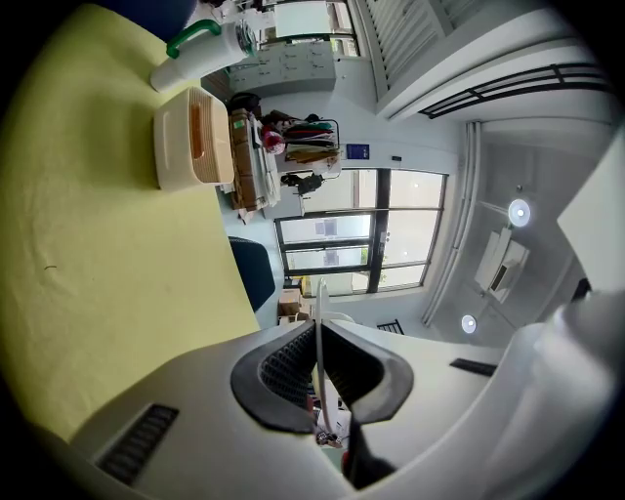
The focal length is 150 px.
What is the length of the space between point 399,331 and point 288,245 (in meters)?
4.598

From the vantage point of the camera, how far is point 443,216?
10.644 feet

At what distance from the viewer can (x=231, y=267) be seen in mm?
511

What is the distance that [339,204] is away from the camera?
3248 mm

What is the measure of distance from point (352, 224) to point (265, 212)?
2.013 meters

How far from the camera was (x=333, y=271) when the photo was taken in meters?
4.006

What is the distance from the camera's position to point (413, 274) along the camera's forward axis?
4232 millimetres

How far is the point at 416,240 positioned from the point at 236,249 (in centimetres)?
446.3

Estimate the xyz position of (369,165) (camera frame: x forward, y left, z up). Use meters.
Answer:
(2.602, -1.095, 1.662)

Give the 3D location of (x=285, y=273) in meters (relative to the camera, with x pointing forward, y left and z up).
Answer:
(4.022, 0.800, -0.694)

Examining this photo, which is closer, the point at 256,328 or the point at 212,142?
the point at 212,142

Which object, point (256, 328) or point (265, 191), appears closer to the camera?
point (256, 328)

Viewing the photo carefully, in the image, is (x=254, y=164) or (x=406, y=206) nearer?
(x=254, y=164)

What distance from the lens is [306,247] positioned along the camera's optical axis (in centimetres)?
371.2

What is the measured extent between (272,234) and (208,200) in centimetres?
297.7

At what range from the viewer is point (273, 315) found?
2.863 meters

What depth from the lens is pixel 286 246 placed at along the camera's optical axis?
3.692 m

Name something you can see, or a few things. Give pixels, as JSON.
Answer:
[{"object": "plate", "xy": [319, 299]}]
